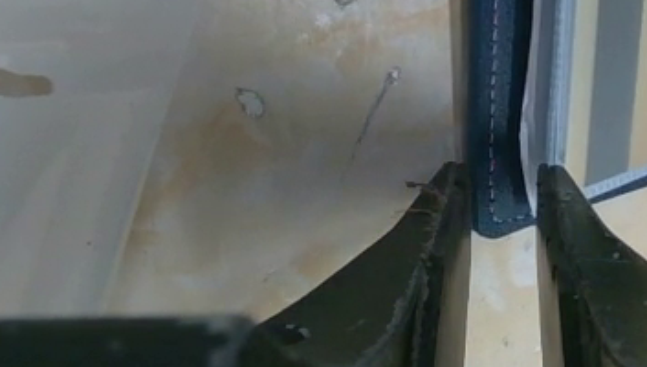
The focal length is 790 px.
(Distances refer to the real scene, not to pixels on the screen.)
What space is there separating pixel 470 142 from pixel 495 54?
19 millimetres

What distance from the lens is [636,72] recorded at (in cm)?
14.5

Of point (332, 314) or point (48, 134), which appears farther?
point (48, 134)

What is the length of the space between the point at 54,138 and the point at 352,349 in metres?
0.068

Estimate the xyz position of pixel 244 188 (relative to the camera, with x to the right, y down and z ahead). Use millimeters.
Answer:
(-12, 0, 137)

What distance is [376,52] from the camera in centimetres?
13.7

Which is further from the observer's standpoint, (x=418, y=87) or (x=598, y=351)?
(x=418, y=87)

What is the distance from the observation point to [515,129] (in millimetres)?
147

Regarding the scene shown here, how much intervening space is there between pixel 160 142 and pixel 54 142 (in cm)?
1.4

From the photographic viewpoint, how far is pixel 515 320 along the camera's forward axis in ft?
0.573

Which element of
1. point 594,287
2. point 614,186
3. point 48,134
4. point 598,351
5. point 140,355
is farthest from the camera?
point 614,186

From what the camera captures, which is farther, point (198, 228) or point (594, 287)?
point (198, 228)

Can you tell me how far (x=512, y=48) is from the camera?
13.9 centimetres

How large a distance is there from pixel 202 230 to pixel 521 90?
0.060 meters

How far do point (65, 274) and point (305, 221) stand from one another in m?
0.037

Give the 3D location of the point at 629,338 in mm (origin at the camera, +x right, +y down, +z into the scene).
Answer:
(28, 14, 70)

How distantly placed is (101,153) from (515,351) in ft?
0.330

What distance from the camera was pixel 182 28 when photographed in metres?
0.123

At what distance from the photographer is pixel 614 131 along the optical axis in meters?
0.149

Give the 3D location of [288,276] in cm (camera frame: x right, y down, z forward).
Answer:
(-0.5, 1.6, 14.7)

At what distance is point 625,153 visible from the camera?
0.153 metres

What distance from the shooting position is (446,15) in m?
0.139

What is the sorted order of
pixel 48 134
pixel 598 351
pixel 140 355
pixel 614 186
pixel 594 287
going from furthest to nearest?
pixel 614 186
pixel 48 134
pixel 594 287
pixel 598 351
pixel 140 355
